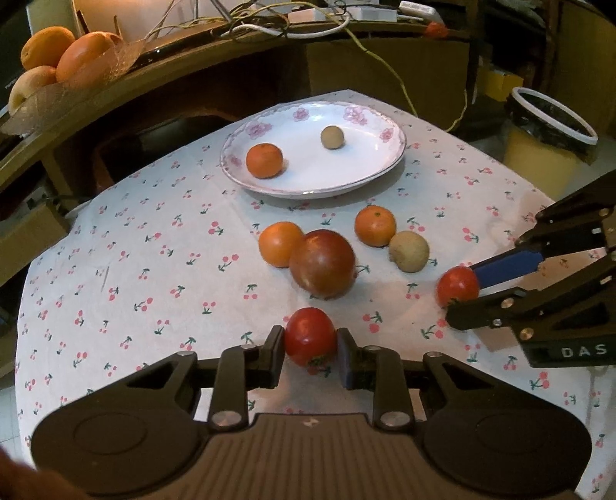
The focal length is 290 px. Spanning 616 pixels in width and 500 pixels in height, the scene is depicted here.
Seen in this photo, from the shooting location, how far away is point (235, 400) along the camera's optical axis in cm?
6.8

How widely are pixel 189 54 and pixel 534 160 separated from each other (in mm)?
730

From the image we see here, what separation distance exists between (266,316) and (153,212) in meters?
0.188

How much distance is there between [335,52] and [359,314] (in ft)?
1.379

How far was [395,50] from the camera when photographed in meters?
0.401

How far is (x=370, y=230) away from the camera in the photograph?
0.662 feet

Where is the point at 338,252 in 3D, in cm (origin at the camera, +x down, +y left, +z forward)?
(-0.9, -1.8, 17.6)

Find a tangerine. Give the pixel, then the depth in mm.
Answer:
[264, 160], 252 mm

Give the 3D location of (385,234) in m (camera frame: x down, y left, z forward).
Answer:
(-0.023, -0.054, 0.201)

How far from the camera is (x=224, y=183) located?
0.287 metres

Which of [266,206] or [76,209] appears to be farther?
[76,209]

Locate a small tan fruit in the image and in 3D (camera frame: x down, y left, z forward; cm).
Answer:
(332, 137), at (-13.6, -2.4, 27.9)

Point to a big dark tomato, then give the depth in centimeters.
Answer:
(322, 264), 17.3 centimeters

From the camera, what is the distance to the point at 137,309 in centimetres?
20.1

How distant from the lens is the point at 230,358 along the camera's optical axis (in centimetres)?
9.6

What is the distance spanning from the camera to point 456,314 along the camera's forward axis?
0.496 ft

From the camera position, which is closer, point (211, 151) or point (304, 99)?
point (211, 151)

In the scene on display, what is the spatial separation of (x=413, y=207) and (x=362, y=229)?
0.216ft

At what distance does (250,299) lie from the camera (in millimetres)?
199

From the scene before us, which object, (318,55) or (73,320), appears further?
(318,55)
